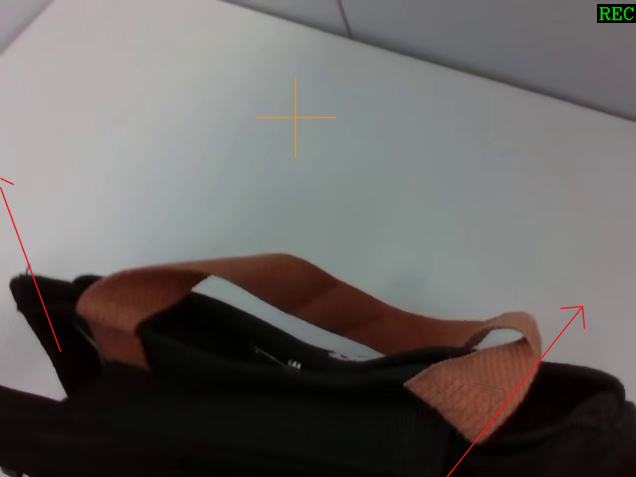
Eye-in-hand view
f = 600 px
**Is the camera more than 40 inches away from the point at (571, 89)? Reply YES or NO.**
NO

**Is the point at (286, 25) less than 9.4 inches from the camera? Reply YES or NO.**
NO

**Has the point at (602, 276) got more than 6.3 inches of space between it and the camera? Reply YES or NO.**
YES

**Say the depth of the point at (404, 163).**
The point at (404, 163) sits about 18.0 inches away.

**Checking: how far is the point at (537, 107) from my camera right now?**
Estimated at 17.5 inches.

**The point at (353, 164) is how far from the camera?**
Approximately 18.5 inches.

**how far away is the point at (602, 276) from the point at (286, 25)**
It's about 14.4 inches.

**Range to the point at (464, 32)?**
Looks like 17.9 inches.

